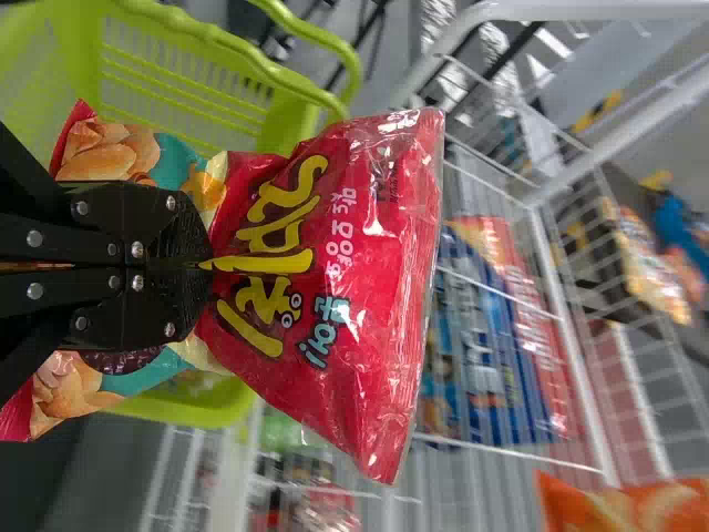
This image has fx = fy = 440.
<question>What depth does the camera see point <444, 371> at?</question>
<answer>46.7 cm</answer>
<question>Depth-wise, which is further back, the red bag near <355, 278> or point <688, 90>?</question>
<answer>Point <688, 90></answer>
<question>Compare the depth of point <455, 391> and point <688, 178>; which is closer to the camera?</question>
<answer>Point <455, 391></answer>
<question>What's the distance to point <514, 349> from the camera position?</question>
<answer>46.4 cm</answer>
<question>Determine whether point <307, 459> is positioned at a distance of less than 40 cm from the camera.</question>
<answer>Nope</answer>
